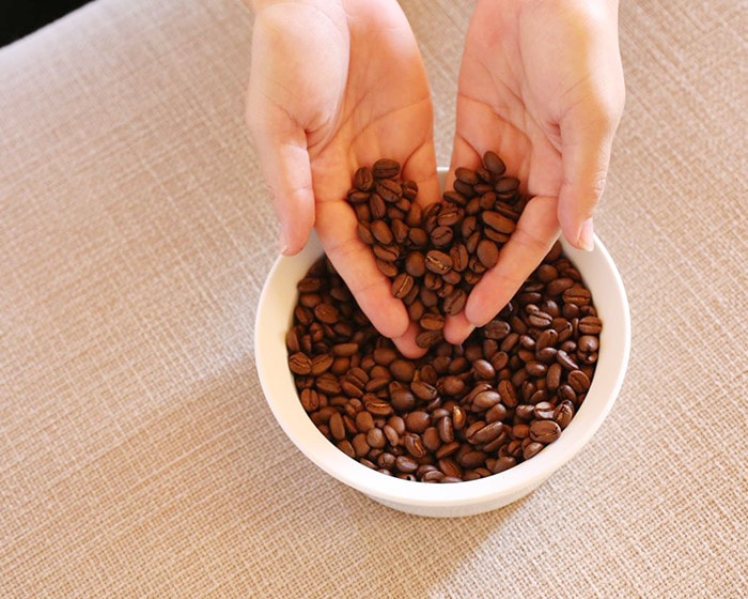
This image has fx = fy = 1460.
- What's the depth of the white ceramic bowl in this frame?
- From where the picture was taken, the white ceramic bowl is about 589 mm away.
- What's the depth of point (389, 277) in this frame?
- From where the picture was taken, point (389, 277) is about 645 mm away.
- What's the depth of point (612, 226) in this frame?
- From where the picture was taken, point (612, 226) is about 700 mm away.
- What's the depth of point (539, 511) in this frame?
- From where the picture was taken, point (539, 511) is about 650 mm away.
- What's the depth of point (28, 181) in this frame?
- From where the picture was taken, point (28, 181) is about 739 mm away.
